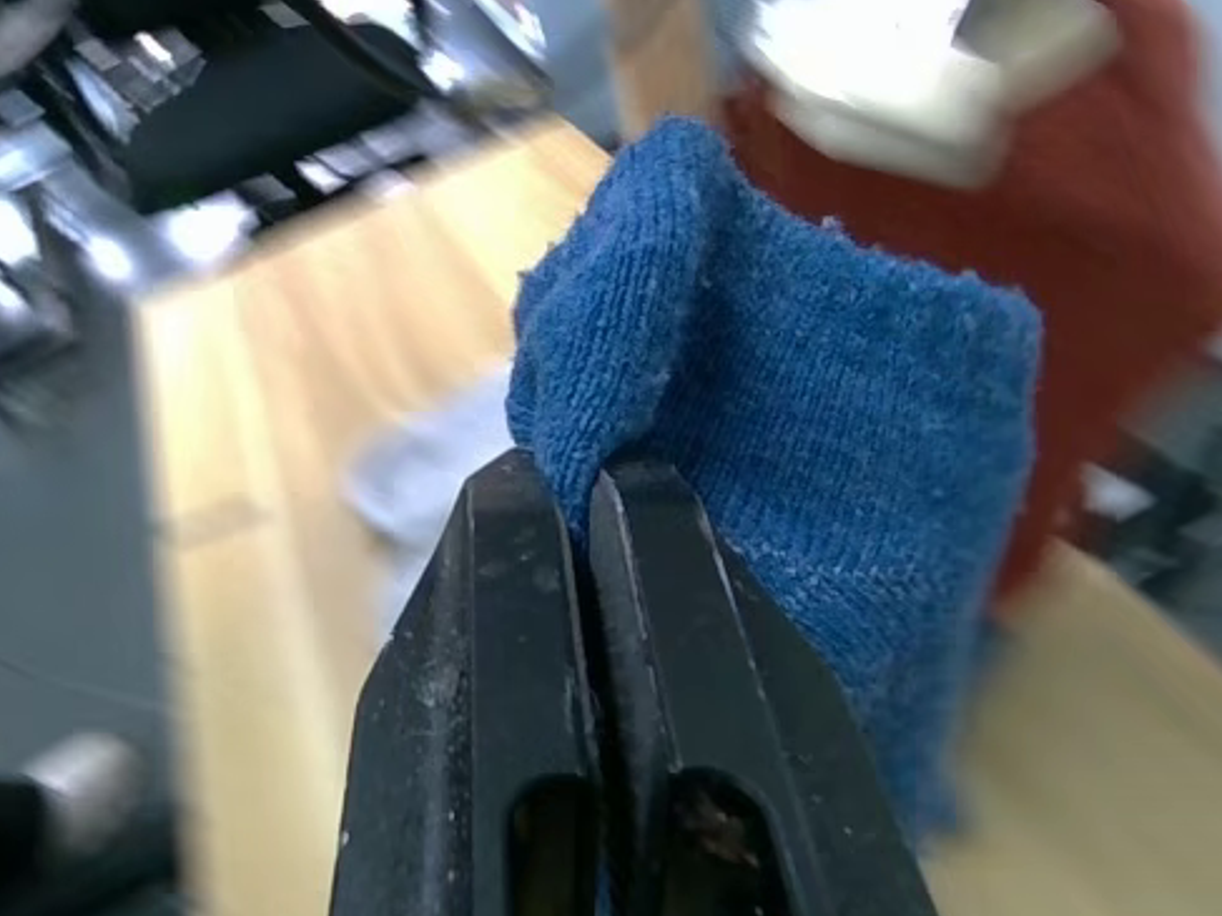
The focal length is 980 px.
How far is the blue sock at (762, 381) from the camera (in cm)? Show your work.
Actual span ≈ 6.2 cm
Edge pixels: (580, 218), (987, 583)
Apparent span = √((987 − 580)² + (583 − 218)²) = 547 px
Depth = focal length × actual span / apparent span = 980 × 6.2 / 547 = 11.1 cm
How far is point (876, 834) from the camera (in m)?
0.057
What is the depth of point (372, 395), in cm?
46.7
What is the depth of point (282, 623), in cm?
37.5
